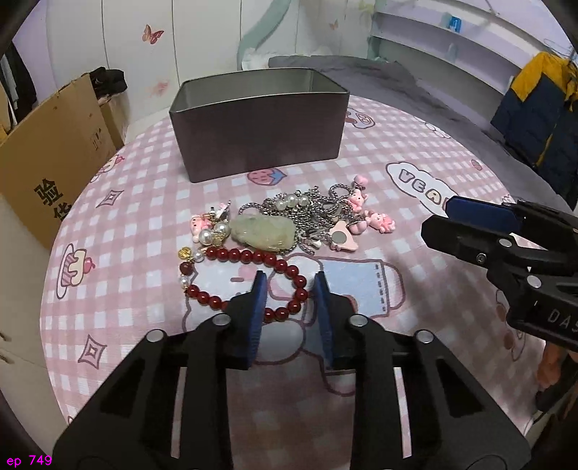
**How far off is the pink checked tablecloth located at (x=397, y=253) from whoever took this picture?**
About 14.0 cm.

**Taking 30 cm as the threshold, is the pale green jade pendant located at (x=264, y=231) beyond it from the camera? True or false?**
False.

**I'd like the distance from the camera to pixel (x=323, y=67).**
About 103.4 cm.

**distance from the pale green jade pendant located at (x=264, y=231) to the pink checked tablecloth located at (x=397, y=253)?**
About 9.1 cm.

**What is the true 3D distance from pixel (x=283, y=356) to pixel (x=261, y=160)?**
About 14.8 cm.

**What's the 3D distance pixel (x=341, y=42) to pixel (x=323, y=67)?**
About 57.5 cm.

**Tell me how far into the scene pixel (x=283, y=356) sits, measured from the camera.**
About 9.9 cm.

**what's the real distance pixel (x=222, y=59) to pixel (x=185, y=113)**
About 131.3 cm.

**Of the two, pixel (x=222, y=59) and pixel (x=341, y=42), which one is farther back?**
Pixel (x=341, y=42).

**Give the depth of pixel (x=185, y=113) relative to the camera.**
About 12.9 cm.

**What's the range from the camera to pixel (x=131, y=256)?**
About 12.9 cm.

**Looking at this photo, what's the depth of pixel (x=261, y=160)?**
About 18.2 cm.

